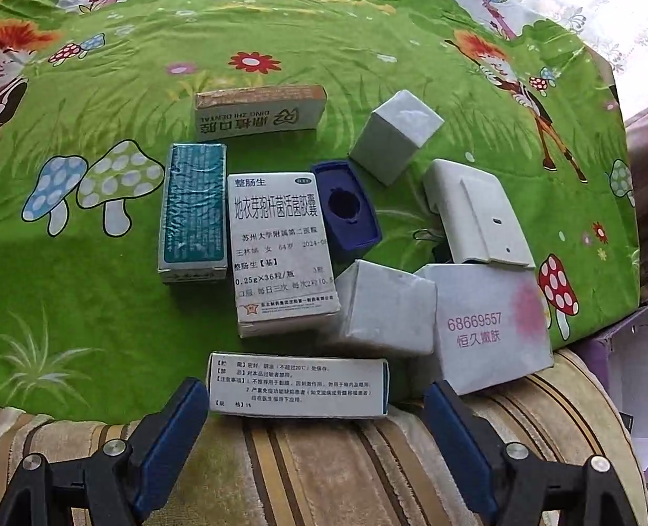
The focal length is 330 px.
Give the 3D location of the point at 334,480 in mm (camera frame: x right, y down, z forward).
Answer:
(5, 81, 102)

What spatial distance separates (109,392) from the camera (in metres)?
0.126

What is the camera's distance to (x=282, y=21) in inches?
10.02

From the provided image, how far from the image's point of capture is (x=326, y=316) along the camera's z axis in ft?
0.423

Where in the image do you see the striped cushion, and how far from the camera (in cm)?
(320, 509), 9.2 cm

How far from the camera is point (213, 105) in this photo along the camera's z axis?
0.160 metres

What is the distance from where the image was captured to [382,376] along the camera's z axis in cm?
13.0

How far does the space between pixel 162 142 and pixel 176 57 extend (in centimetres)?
10.0

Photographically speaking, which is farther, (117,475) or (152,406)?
(152,406)

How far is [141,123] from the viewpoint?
17.8 centimetres

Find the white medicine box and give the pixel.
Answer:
(298, 387)

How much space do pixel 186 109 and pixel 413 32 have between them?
28.9 cm

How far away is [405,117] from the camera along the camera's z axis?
170mm

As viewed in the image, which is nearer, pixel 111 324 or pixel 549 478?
pixel 549 478

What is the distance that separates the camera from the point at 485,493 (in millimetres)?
58

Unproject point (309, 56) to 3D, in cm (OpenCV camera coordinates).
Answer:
(-1.1, -17.8, 23.8)

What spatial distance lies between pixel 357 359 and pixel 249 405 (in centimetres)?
4.8

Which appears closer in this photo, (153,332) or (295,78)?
(153,332)

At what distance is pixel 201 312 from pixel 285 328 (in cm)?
5.0
